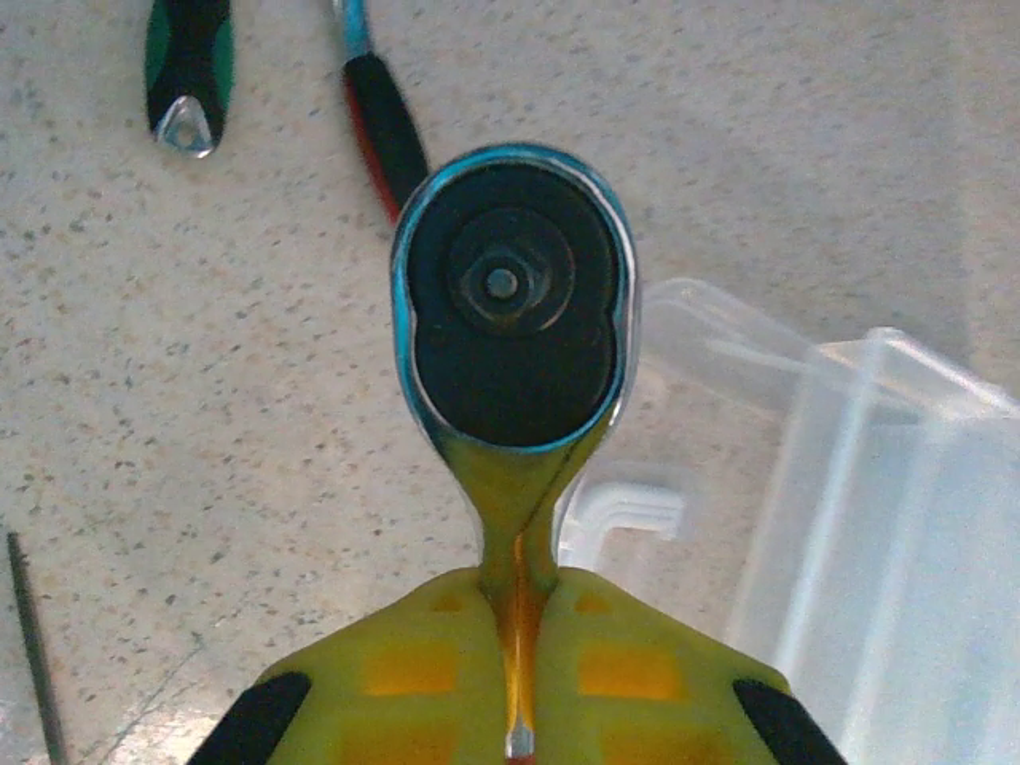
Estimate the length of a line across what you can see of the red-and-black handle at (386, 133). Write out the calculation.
True span ≈ 2.0 cm
Endpoints: (358, 144), (413, 123)
Span in pixels = √((413 − 358)² + (144 − 123)²) = 59 px
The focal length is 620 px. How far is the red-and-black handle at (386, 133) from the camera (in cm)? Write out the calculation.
Distance from the camera = focal length × true span ÷ span in pixels = 620 × 2.0 ÷ 59 = 21.0 cm
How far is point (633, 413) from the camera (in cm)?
27.0
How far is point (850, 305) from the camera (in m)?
0.322
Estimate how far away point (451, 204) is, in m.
0.077
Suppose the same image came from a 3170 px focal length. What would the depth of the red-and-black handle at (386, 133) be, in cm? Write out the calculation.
Distance from the camera = focal length × true span ÷ span in pixels = 3170 × 2.0 ÷ 59 = 107.5 cm
